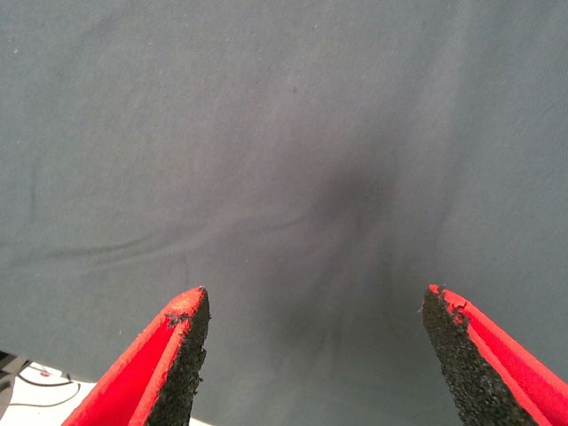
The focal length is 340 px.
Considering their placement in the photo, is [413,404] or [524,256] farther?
[413,404]

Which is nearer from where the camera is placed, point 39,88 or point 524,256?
point 39,88

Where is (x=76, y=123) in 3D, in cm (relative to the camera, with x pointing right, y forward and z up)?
(-9.2, 14.9, 4.2)

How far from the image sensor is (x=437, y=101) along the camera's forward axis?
0.494 feet

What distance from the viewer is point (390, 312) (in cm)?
18.1

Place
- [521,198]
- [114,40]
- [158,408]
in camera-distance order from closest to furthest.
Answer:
[158,408], [114,40], [521,198]

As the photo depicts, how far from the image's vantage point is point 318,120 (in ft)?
0.497

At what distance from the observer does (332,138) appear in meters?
0.154

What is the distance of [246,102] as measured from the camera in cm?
14.8

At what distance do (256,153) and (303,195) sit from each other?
0.096ft

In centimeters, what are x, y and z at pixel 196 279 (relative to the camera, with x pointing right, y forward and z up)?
(-4.5, 17.2, -3.0)

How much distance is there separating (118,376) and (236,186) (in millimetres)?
105

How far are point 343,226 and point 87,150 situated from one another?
0.402ft

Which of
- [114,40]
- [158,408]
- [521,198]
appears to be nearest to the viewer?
[158,408]

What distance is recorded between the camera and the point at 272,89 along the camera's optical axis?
14.7 centimetres

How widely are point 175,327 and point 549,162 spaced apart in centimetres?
17.8

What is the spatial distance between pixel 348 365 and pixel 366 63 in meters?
0.155

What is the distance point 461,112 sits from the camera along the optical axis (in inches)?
6.00

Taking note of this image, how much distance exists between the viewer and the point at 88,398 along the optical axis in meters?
0.061

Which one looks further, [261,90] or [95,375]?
[95,375]

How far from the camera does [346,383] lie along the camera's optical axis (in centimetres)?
19.4

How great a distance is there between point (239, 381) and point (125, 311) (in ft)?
0.241

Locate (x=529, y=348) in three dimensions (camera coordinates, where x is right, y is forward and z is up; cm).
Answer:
(13.7, 19.0, -7.3)
